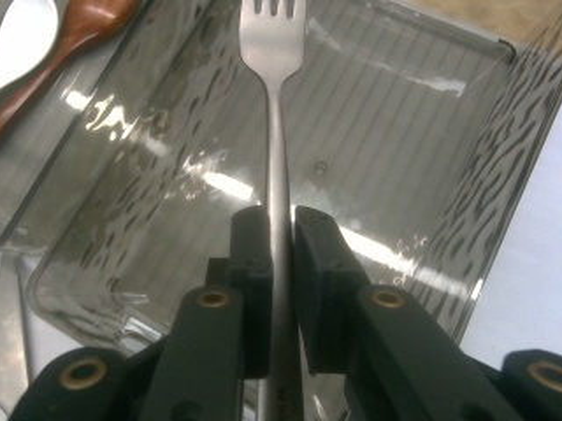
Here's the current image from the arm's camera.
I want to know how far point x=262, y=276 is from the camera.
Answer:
76 mm or so.
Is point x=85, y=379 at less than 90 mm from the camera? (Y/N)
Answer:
Y
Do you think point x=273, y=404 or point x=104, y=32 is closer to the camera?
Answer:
Point x=273, y=404 sits closer.
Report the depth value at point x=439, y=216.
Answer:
It's about 231 mm away.
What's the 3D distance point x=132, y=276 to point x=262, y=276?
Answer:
My estimate is 166 mm.
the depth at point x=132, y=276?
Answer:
The camera is 217 mm from point x=132, y=276.
